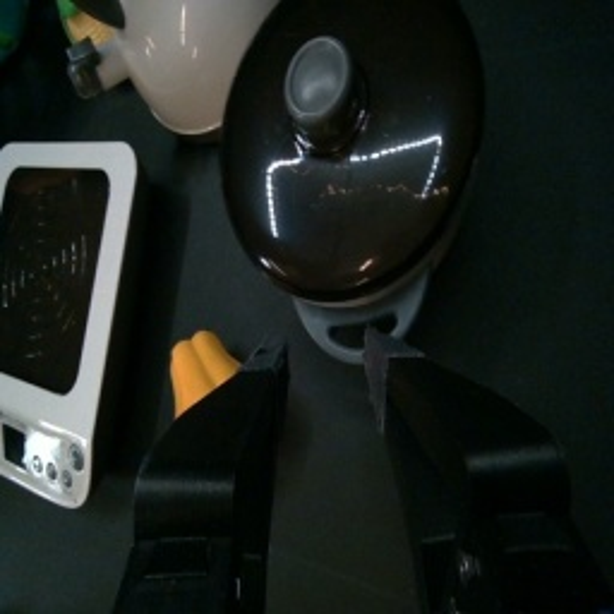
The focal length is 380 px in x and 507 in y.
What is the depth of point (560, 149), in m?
0.181
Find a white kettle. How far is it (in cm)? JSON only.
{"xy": [183, 56], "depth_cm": 22.0}
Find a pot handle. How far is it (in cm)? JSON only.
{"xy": [324, 324], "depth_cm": 16.3}
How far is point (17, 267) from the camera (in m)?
0.269
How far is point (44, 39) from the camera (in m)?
0.350
